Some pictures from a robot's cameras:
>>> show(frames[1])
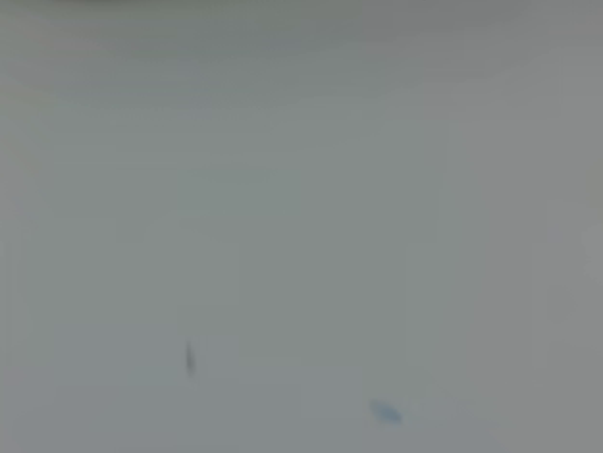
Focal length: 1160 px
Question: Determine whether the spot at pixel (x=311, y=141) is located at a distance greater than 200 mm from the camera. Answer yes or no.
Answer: Yes.

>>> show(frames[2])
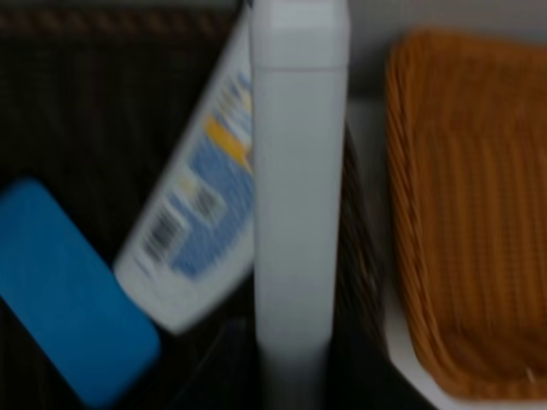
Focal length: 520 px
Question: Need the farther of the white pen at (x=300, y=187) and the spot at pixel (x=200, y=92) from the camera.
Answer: spot at pixel (x=200, y=92)

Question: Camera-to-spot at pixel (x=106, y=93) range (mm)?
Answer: 303

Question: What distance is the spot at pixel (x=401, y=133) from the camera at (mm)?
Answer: 296

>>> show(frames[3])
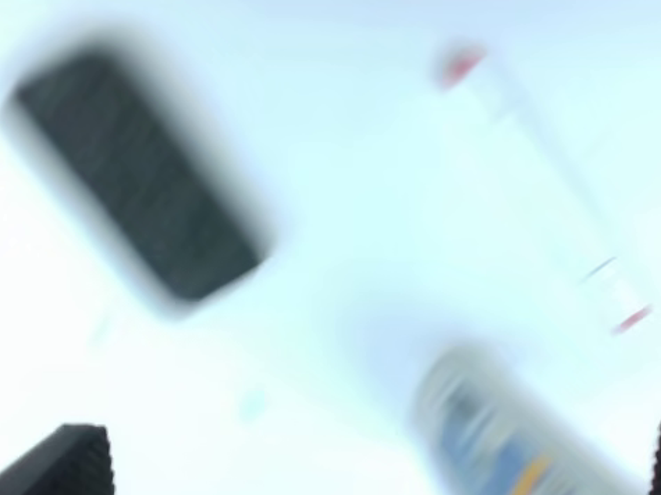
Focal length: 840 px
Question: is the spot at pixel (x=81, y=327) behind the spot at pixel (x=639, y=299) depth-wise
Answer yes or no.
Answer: No.

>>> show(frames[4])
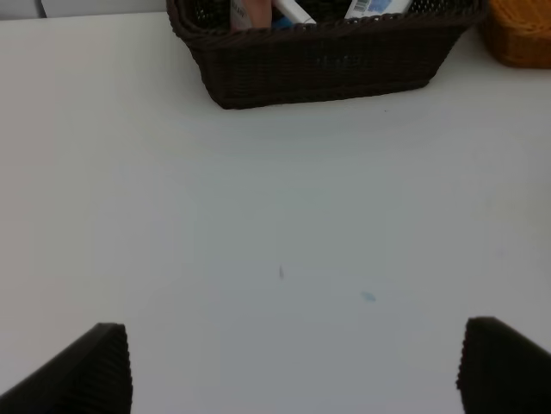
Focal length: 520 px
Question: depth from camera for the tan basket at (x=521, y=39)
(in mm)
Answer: 520

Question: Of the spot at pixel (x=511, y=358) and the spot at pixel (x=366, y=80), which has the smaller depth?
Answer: spot at pixel (x=511, y=358)

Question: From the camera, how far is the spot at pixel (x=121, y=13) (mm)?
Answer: 605

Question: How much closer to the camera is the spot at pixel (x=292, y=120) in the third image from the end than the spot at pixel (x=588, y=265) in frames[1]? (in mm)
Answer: 349

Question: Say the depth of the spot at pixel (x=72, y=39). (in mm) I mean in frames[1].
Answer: 478

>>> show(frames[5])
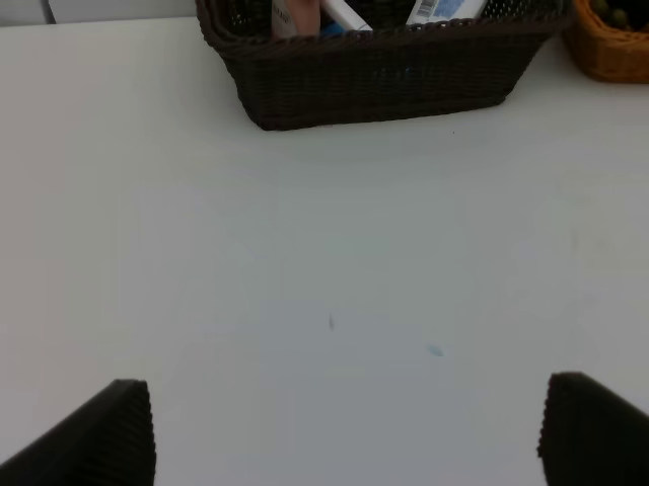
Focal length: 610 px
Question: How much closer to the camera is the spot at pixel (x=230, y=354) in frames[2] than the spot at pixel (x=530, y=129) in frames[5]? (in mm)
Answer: 457

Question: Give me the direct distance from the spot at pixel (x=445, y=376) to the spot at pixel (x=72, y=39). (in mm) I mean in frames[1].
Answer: 209

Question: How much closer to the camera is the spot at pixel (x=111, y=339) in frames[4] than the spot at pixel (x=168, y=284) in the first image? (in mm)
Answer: 294

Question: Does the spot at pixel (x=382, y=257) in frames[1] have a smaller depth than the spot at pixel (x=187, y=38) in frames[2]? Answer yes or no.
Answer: No.

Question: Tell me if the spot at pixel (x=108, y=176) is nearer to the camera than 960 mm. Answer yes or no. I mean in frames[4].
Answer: Yes.

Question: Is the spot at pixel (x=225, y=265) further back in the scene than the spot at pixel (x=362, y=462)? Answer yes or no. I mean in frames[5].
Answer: Yes.

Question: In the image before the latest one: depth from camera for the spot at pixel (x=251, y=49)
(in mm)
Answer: 433

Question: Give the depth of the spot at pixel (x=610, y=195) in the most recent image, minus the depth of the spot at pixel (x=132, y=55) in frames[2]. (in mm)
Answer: 195

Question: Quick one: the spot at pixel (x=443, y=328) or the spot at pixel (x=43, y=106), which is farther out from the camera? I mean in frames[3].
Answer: spot at pixel (x=443, y=328)

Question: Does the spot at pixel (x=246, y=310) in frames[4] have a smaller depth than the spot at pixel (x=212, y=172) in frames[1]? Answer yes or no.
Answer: Yes.

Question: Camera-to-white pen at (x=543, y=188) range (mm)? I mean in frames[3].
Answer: 367

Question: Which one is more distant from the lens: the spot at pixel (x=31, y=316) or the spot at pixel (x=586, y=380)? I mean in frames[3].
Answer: spot at pixel (x=586, y=380)

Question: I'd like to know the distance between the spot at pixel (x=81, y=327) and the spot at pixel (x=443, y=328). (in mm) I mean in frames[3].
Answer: 152

